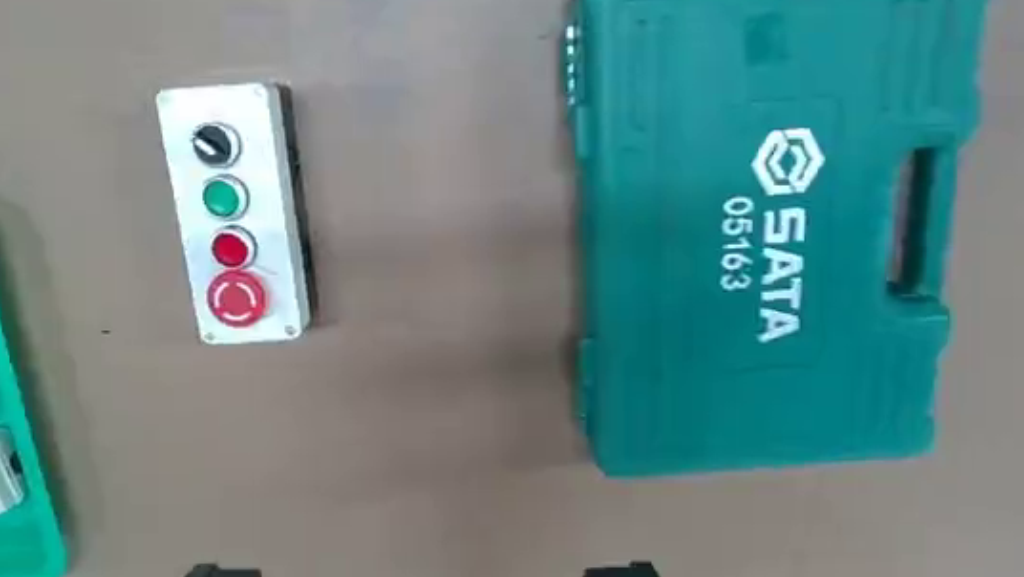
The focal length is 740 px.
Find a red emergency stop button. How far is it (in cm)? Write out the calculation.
Pixel: (235, 295)
Edges: (207, 298), (266, 298)
Size in pixels = 266 - 207 = 59 px
Physical size ≈ 3.8 cm
Depth = focal length · physical size / size in pixels = 740 · 3.8 / 59 = 47.7 cm
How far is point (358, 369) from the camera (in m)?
0.593
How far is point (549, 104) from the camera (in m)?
0.527
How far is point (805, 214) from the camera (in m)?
0.482
